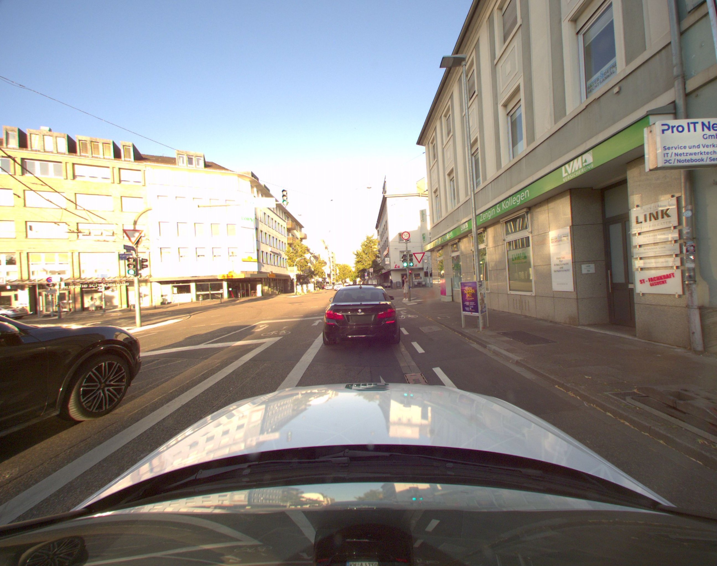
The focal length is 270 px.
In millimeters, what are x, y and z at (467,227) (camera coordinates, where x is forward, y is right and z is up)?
(11380, 4403, 2276)

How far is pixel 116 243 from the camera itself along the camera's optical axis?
2995 cm

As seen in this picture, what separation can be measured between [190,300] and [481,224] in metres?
34.4

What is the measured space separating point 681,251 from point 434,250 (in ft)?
45.4

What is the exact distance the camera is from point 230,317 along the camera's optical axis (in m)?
13.8

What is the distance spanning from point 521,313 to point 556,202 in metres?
3.53

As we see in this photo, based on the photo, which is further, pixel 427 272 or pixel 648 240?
pixel 427 272

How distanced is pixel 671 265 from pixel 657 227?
0.68 meters

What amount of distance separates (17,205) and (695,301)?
4647cm

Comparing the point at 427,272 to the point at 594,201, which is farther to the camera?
the point at 427,272

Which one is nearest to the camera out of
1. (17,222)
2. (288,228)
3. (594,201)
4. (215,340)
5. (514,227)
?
(594,201)

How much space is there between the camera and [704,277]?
4013mm

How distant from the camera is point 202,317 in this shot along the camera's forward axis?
49.3 feet

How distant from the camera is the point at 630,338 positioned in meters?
5.03

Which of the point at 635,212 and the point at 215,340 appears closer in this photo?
the point at 635,212

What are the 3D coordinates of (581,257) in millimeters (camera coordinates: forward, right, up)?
(6411, 5210, 569)

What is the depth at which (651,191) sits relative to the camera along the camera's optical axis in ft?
15.2

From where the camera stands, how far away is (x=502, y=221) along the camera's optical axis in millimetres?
9247

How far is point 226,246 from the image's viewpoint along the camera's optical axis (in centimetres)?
3441

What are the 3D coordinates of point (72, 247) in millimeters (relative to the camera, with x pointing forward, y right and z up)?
(28464, -30865, 3523)

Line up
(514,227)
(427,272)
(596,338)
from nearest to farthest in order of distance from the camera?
(596,338)
(514,227)
(427,272)

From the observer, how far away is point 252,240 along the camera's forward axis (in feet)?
119

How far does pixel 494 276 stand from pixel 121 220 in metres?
38.4
